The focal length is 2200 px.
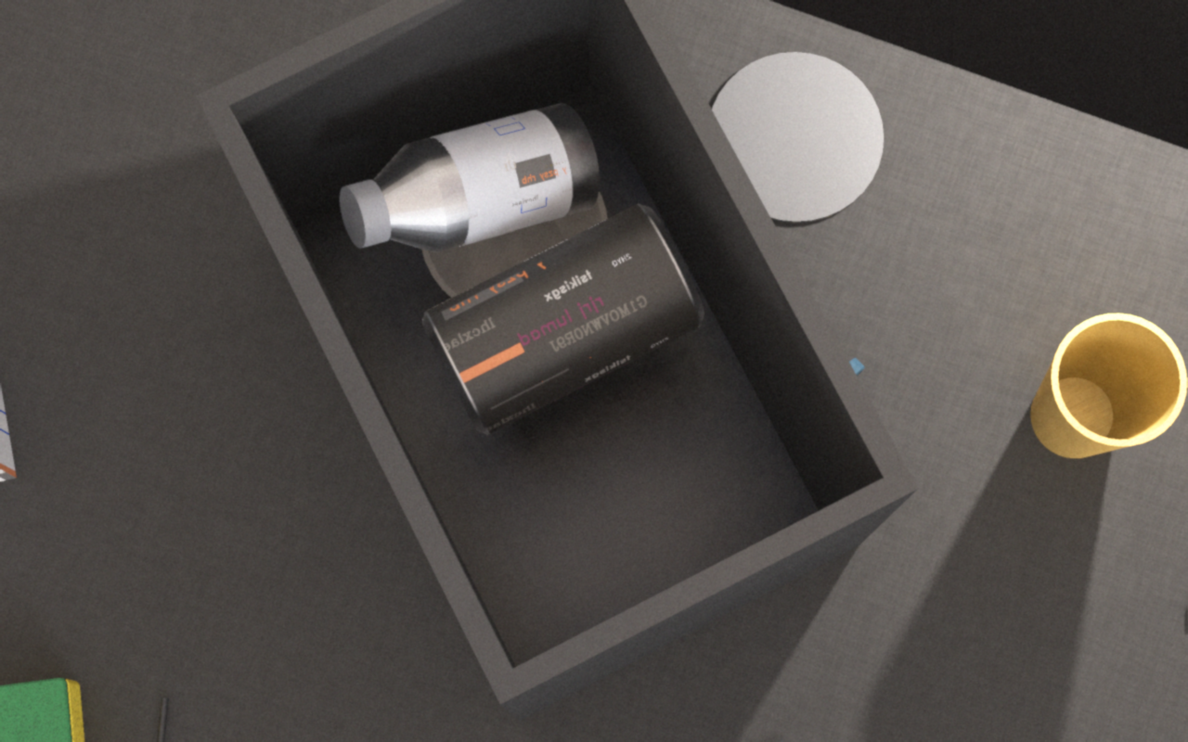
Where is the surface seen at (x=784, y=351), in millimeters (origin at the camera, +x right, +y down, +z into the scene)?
(89, -9, 1024)

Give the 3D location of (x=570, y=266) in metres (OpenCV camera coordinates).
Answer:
(-0.011, -0.049, 1.026)

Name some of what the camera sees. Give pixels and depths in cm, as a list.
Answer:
- cup (1109,388): 115.7 cm
- coaster (802,134): 119.4 cm

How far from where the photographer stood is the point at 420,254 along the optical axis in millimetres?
1183

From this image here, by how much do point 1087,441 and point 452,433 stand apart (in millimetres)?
329

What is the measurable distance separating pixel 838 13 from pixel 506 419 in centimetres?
59.4

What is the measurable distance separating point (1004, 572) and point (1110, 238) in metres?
0.19

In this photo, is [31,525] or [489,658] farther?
[31,525]

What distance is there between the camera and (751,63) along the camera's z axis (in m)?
1.20

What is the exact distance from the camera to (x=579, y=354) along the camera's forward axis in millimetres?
1025

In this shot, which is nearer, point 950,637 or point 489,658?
point 489,658

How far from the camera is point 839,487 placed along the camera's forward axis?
1059mm

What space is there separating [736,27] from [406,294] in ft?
0.77

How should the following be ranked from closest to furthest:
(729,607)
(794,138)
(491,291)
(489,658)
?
(489,658), (491,291), (729,607), (794,138)

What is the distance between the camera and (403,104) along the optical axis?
1083 millimetres

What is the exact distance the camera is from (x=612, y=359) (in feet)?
3.39

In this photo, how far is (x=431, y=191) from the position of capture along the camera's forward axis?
1.03 m

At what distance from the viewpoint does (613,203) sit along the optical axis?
1.19m
